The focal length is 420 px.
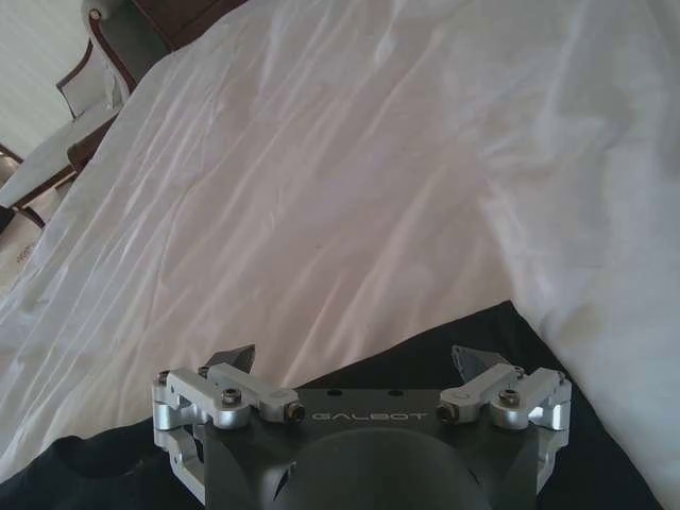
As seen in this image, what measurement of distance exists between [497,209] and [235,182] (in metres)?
0.360

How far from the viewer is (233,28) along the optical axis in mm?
1096

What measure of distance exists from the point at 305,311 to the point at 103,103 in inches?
134.98

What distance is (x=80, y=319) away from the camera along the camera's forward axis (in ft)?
1.891

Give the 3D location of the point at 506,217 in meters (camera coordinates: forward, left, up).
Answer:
(0.310, -0.127, 0.031)

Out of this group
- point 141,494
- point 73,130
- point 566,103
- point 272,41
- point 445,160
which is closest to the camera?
point 141,494

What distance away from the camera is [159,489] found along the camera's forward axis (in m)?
0.291

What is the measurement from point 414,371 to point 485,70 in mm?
316

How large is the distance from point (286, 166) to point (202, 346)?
0.235m

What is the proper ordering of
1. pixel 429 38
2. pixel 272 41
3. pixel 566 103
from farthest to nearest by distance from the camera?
pixel 272 41, pixel 429 38, pixel 566 103

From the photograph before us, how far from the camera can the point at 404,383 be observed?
0.267 meters

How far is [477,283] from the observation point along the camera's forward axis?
0.291 metres

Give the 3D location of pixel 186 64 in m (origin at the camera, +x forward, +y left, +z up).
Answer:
(1.131, 0.407, 0.531)

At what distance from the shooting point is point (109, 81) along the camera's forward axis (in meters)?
2.740

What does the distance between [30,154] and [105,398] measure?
13.977 ft

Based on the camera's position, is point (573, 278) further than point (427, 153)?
No

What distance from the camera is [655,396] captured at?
197 mm

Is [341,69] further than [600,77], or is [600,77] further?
[341,69]

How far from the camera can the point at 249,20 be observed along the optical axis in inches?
41.69

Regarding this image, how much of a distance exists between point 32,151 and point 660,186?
4602 mm

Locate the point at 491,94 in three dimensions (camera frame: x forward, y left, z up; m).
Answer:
(0.393, -0.148, 0.156)

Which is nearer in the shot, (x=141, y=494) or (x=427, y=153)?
(x=141, y=494)

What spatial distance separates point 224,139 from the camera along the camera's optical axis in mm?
667
